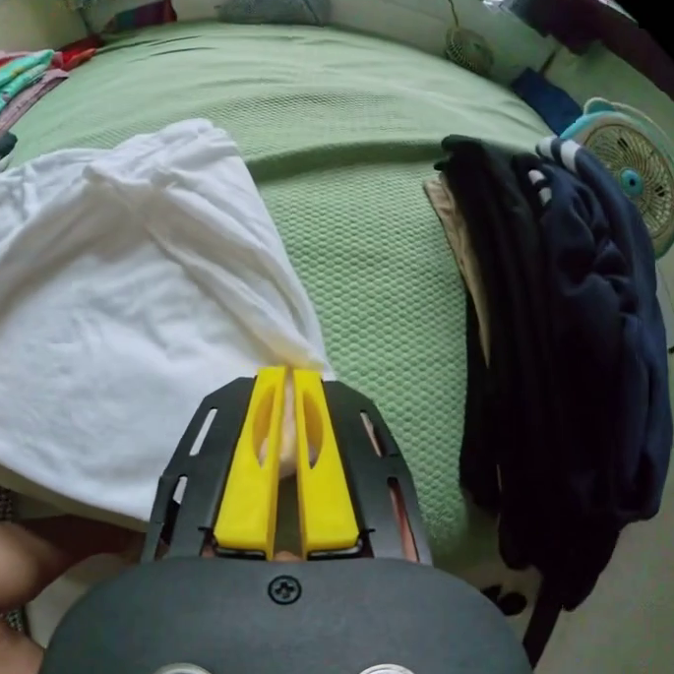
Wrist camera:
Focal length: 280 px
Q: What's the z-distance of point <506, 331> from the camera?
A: 6.8 inches
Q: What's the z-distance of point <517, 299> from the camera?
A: 6.4 inches
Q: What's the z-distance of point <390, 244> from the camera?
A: 9.5 inches
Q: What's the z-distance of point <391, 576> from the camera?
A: 1.6 inches
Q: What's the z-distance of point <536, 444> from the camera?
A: 5.3 inches
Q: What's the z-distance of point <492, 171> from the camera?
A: 7.1 inches
